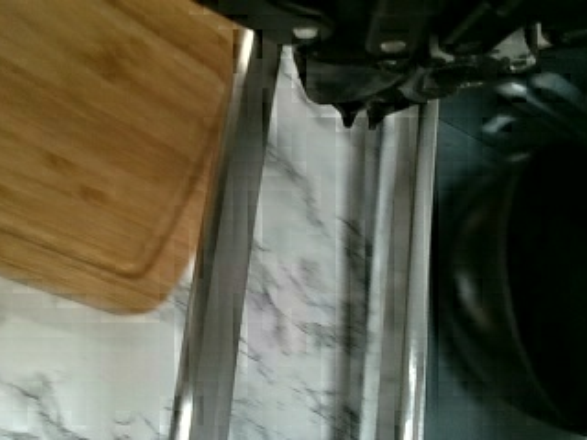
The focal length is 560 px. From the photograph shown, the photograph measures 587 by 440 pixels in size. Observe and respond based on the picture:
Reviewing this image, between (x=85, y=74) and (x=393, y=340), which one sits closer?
(x=85, y=74)

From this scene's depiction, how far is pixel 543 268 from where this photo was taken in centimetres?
36.4

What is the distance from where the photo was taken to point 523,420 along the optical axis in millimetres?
369

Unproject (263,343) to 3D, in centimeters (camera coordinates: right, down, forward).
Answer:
(-1.7, 6.8, 31.3)

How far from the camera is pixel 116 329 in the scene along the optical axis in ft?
0.88

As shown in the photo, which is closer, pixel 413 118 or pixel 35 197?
pixel 35 197

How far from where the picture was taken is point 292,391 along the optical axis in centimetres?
31.9

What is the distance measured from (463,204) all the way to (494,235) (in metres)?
0.04

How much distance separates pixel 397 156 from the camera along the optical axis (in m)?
0.35

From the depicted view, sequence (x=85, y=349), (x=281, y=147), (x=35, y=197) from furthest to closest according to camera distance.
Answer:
(x=281, y=147)
(x=85, y=349)
(x=35, y=197)

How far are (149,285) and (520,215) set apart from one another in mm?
229

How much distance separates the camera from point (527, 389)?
297mm

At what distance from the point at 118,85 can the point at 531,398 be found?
260mm

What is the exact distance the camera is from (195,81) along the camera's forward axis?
0.952ft

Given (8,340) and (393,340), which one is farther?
(393,340)

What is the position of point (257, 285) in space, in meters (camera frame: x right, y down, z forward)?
(-0.020, 0.036, 0.316)

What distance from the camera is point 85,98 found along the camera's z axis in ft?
0.83

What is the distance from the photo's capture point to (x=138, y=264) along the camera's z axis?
10.16 inches

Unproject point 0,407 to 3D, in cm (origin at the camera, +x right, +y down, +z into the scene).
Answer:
(-12.4, 8.0, 23.5)

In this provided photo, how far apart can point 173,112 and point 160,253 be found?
72 millimetres

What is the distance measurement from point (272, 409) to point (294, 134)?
0.530 feet

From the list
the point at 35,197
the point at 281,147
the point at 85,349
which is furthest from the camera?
the point at 281,147

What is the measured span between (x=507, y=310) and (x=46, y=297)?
0.22 meters
